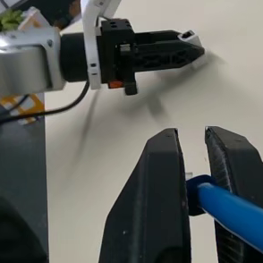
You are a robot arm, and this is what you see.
What depth would a depth sensor at the camera report for the spot at pixel (x=225, y=81)? Report lengths in cm. Roughly is fine.
About 32 centimeters.
How far is it from the spot at pixel (x=70, y=137) over to the spot at pixel (x=146, y=168)? Report lengths in cm. Roughly is fine.
Looks like 33 centimeters.
I'm trying to figure out if the spot at pixel (x=248, y=250) or the spot at pixel (x=70, y=137) is closer to the camera. Which?
The spot at pixel (x=248, y=250), by the look of it.
